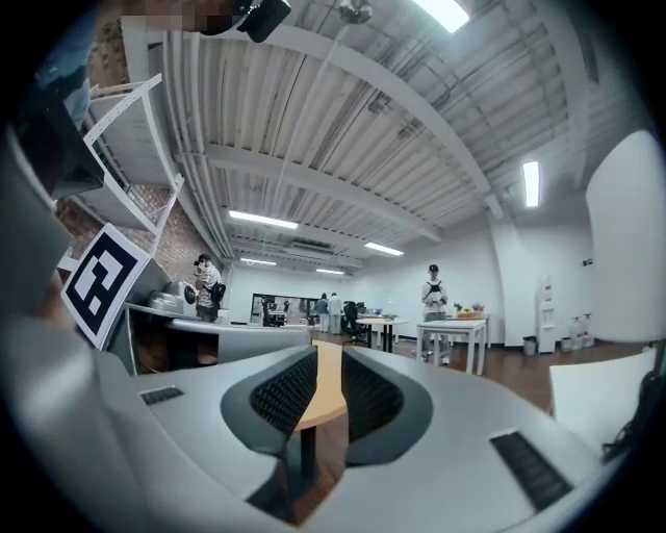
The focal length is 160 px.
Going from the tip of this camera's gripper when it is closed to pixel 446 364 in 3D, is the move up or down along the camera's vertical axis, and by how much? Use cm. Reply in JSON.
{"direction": "down", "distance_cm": 147.4}

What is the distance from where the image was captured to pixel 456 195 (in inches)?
87.93

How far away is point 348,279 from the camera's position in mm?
5758

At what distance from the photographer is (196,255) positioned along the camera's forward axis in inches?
104.55

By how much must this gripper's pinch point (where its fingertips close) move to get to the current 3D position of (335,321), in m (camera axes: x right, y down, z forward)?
(0.100, 1.622, 4.489)

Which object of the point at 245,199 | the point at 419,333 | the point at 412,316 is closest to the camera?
the point at 419,333

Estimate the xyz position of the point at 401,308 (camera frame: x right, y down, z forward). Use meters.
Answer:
(1.933, 1.206, 4.131)

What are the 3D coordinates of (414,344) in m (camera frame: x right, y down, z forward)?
(1.955, 1.862, 3.261)

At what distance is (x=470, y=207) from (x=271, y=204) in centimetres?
400.8

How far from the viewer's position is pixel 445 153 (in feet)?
5.03

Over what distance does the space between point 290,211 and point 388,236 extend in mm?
2585

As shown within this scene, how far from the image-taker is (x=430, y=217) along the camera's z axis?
9.822ft

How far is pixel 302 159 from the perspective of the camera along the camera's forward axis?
1.89 m

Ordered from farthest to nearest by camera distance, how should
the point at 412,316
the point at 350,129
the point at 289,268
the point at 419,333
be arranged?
the point at 289,268 → the point at 412,316 → the point at 419,333 → the point at 350,129

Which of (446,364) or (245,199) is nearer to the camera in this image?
(446,364)

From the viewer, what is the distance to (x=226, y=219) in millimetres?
2852

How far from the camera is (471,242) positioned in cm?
271.2

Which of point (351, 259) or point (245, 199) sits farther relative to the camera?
point (351, 259)

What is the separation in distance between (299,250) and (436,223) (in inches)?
139.37

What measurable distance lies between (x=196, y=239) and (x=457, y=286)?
559.5 centimetres

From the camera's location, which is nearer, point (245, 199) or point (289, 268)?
point (245, 199)

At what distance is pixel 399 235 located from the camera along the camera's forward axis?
3957 millimetres

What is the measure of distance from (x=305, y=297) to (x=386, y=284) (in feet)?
8.37

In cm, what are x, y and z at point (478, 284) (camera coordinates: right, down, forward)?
(298.5, 38.6, 252.2)

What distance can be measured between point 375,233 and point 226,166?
343.8cm

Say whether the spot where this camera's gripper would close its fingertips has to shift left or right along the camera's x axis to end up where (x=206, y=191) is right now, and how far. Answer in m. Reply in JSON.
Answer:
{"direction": "left", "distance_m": 2.115}

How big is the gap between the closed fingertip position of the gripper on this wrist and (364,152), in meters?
2.27
